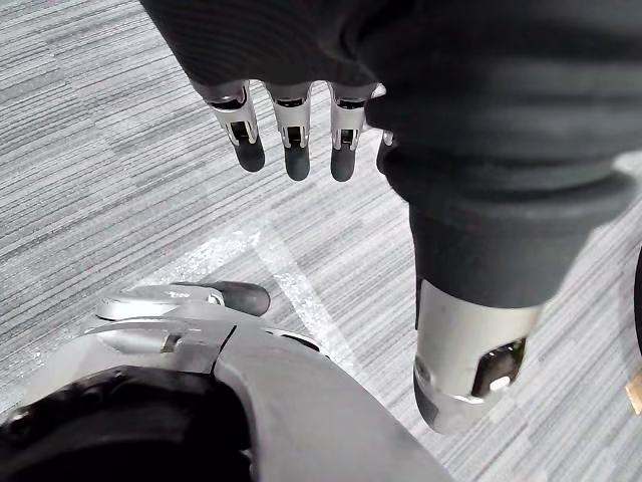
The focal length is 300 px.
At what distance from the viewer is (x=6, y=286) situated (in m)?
0.448

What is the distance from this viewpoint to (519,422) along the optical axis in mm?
720

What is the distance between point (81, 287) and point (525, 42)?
0.608 metres

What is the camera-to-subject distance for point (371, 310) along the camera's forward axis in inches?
24.46

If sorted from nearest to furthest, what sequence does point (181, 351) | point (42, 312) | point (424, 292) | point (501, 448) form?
point (424, 292)
point (181, 351)
point (42, 312)
point (501, 448)

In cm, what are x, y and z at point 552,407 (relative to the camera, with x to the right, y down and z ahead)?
(55.7, 39.1, 75.4)

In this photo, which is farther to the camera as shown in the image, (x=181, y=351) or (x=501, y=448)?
(x=501, y=448)

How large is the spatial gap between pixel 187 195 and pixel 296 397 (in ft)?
1.628

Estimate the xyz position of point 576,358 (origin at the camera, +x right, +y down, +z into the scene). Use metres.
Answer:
(0.646, 0.284, 0.790)

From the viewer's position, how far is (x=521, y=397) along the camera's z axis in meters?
0.726

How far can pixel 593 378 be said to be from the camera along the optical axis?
2.645 ft

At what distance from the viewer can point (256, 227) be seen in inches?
21.94

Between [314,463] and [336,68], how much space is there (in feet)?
0.358

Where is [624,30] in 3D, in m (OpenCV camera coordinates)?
(0.038, -0.028, 0.038)

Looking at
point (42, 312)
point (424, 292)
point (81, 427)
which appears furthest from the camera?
point (42, 312)

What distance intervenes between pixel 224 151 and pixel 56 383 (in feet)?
1.512

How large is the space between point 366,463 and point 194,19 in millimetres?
125

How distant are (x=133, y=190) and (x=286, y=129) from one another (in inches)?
17.78

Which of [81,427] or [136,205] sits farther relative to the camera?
[136,205]

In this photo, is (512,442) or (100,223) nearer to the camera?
(100,223)

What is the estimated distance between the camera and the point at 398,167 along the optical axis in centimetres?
6.3

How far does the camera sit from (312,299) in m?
0.584

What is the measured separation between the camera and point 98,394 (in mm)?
124
